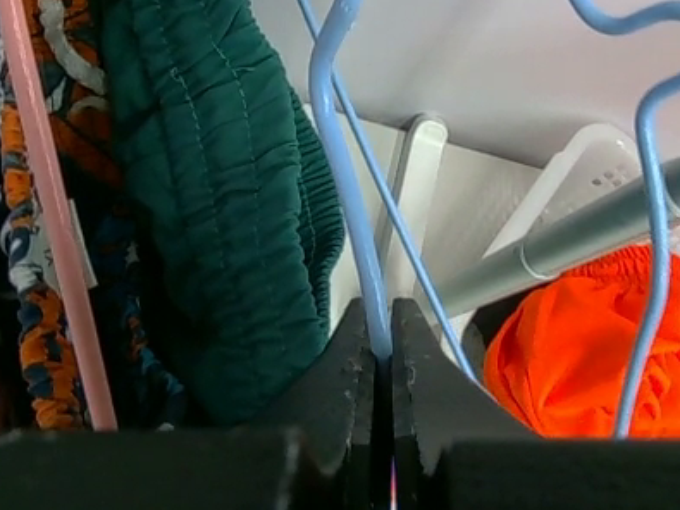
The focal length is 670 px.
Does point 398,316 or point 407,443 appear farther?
point 398,316

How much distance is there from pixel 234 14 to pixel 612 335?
0.34 metres

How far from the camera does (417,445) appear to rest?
0.235ft

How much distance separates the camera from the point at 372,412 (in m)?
0.09

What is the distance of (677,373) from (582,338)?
0.278 ft

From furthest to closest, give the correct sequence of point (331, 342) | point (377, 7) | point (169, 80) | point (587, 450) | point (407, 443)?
point (377, 7), point (169, 80), point (331, 342), point (407, 443), point (587, 450)

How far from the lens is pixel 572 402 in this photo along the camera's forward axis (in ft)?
1.41

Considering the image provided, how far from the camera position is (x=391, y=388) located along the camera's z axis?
0.326 ft

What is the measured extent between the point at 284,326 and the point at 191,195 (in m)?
0.05

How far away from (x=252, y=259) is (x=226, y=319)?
0.068ft

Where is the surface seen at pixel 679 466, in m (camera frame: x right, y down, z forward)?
(0.017, 0.011, 0.033)

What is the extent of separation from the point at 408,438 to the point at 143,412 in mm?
149

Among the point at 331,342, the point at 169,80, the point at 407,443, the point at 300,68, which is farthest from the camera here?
the point at 300,68

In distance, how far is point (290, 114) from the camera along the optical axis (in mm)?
188

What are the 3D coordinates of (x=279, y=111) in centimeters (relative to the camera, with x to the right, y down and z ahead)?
(-1.7, -4.0, 18.8)

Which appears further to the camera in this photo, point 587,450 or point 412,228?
point 412,228

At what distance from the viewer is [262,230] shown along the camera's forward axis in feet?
0.62

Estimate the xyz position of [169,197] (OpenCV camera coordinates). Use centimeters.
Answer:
(-5.0, -1.7, 20.3)

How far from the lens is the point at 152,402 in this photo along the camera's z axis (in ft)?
0.68

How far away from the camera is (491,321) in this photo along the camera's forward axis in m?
0.52

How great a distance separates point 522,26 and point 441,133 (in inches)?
6.35

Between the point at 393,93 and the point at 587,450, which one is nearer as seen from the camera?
the point at 587,450

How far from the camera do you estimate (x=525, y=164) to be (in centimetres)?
64.6
